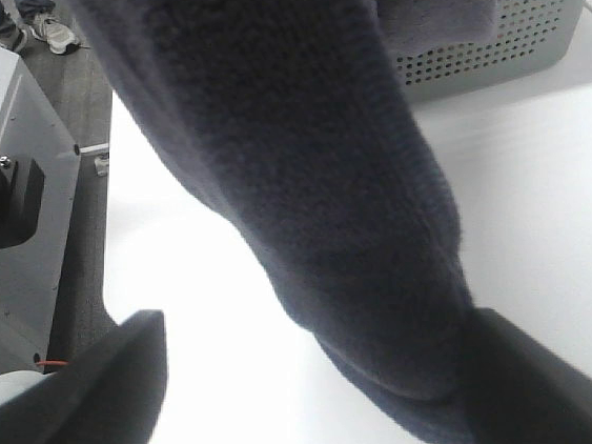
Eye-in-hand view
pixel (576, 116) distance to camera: 49.1 cm
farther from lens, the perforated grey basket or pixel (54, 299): pixel (54, 299)
